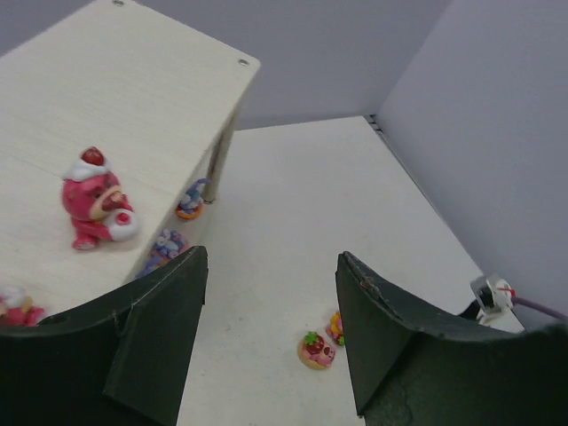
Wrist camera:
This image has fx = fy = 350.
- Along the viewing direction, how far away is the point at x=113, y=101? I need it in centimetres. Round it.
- about 32cm
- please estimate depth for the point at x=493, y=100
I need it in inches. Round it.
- about 32in
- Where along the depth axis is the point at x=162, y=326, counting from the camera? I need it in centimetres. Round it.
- about 10cm
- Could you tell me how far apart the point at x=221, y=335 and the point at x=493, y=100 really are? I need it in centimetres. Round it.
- about 79cm
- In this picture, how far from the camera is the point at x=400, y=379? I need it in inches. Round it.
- about 3in
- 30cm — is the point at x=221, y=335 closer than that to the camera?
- no
